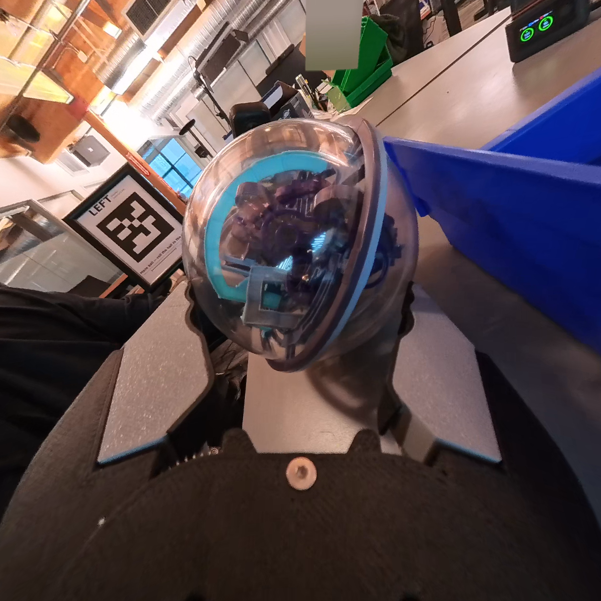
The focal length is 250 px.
### Depth to pixel (421,138), please. Answer in mm.
395 millimeters.

### How far away does pixel (33,330) sit from the point where this was shot in mm?
349 millimeters.

### At what distance from the camera does pixel (413,175) appear in mm?
159 millimeters.

### Tell me how far into the scene pixel (53,233) sits, measured from the camera. Answer in mm.
4008 millimeters.

### Give me the depth of pixel (348,112). Answer in mm.
1011 millimeters.

### distance camera pixel (28,59)
Answer in mm.
3415 millimeters.

